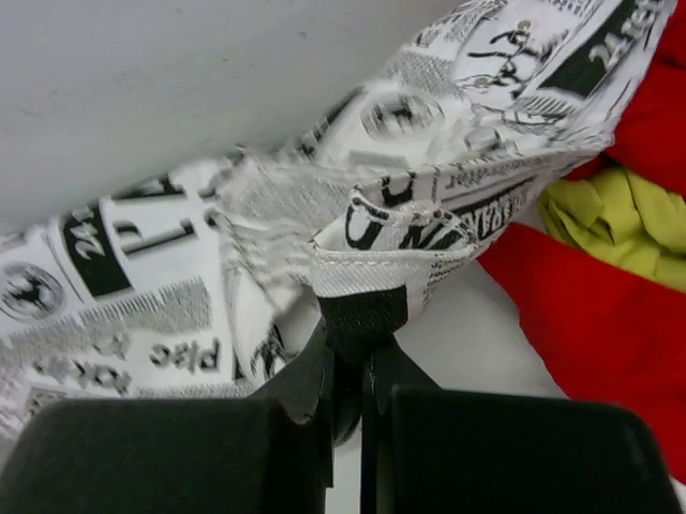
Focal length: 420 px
The picture puts pixel 599,256 at a depth of 33.7 centimetres.
Of the two, pixel 229,126 and pixel 183,62, the one nearest the camera is pixel 183,62.
In the comparison between pixel 614,187 and pixel 322,363, the closer to the camera is pixel 322,363.
In this image, the depth of pixel 543,202 is roughly 38.8 centimetres.
